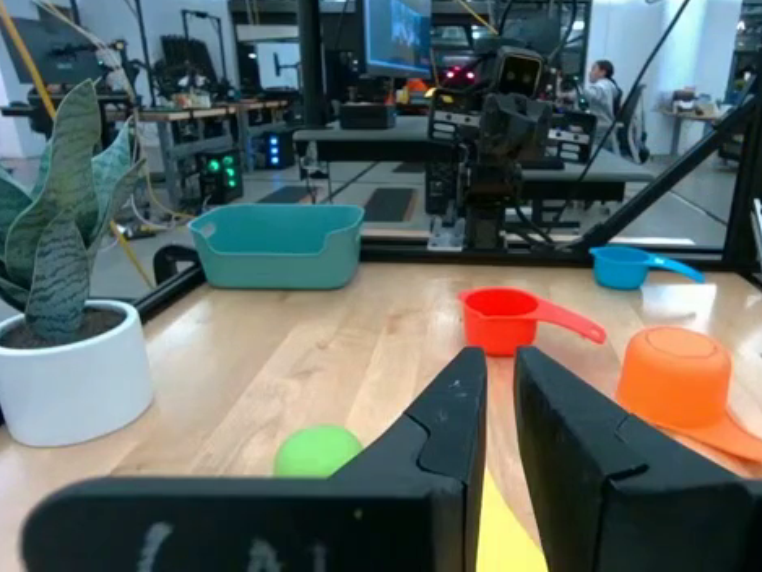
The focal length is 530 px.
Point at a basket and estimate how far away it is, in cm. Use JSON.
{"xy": [238, 236], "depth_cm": 73.3}
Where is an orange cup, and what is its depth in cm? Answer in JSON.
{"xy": [673, 384], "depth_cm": 37.1}
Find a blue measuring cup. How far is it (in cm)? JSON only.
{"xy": [623, 264], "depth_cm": 66.0}
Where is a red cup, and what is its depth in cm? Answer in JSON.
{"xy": [501, 327], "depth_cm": 48.7}
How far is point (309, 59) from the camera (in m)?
1.126
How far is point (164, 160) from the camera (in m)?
3.740
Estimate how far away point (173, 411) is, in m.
0.411
